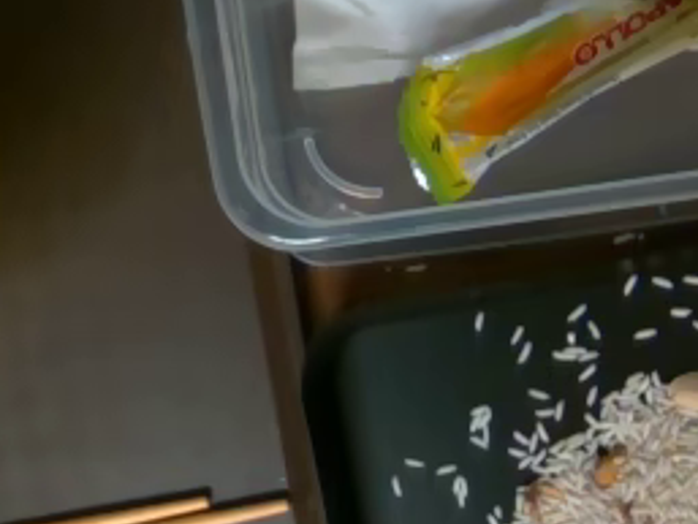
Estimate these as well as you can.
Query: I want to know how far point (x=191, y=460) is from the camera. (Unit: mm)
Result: 301 millimetres
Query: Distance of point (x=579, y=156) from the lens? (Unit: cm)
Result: 29.5 centimetres
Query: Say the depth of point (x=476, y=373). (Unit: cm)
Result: 30.1 centimetres
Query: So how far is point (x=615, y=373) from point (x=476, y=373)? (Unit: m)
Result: 0.041 metres
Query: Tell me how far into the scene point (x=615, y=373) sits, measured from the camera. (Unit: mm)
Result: 300 millimetres
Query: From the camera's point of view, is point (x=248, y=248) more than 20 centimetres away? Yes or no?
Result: Yes
